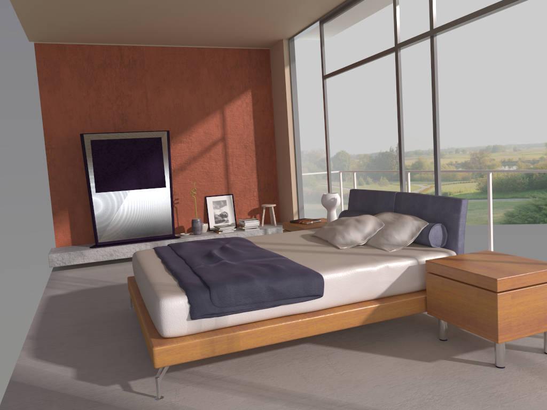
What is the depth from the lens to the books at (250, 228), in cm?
746.3
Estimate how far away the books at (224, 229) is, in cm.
733.4
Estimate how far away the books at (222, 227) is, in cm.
733.6
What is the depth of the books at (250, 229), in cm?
745.9
